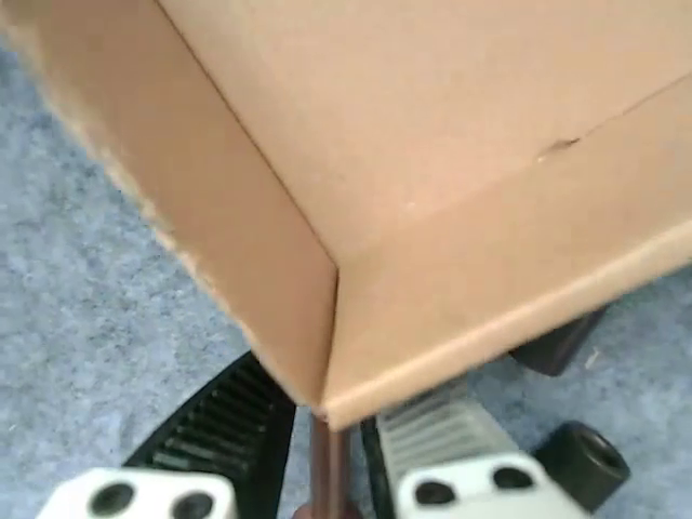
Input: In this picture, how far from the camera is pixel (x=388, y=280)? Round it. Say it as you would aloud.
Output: Four inches.
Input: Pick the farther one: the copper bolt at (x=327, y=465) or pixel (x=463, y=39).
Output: The copper bolt at (x=327, y=465).
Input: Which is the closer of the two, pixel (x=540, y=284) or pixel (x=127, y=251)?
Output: Pixel (x=540, y=284).
